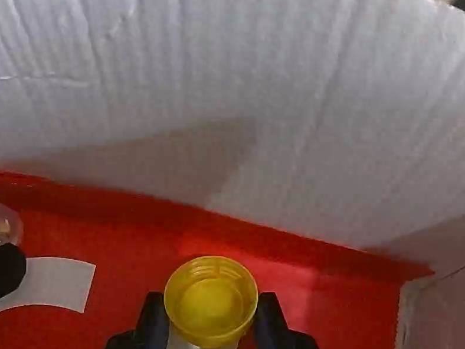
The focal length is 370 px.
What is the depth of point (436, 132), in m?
0.062
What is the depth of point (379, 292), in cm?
12.3
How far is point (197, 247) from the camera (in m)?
0.131
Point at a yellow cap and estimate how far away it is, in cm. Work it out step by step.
Position in the image: (209, 294)
Opposite edges: (192, 343), (227, 258)
Size in the image = √((227 - 192)² + (343 - 258)²) = 92 px
Physical size ≈ 3.0 cm
Distance from the camera = focal length · physical size / size in the image = 370 · 3.0 / 92 = 12.1 cm
